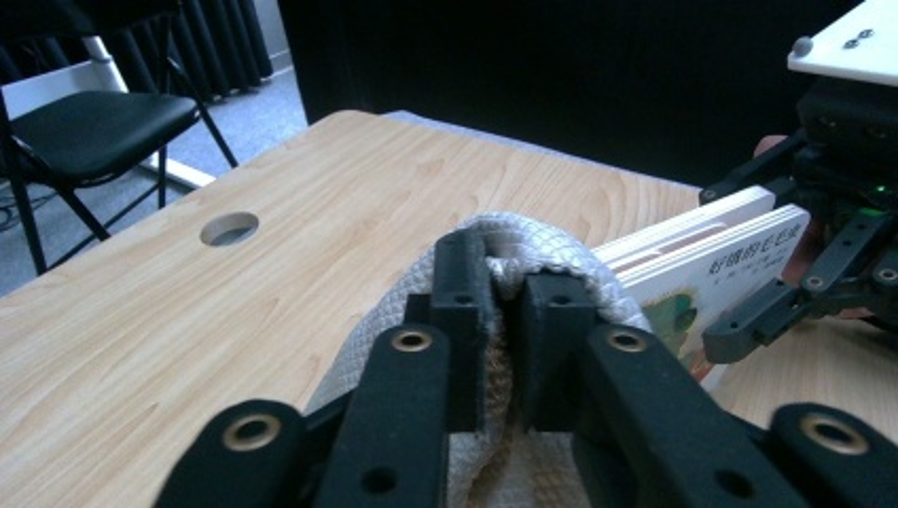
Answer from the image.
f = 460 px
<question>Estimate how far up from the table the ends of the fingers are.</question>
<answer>I'd estimate 6.1 inches.</answer>
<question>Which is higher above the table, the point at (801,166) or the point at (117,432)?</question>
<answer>It's the point at (801,166).</answer>
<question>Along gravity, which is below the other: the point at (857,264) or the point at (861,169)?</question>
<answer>The point at (857,264) is lower.</answer>
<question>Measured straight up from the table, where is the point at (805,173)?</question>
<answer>It's 4.7 inches up.</answer>
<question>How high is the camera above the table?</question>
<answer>The camera is at 9.3 inches.</answer>
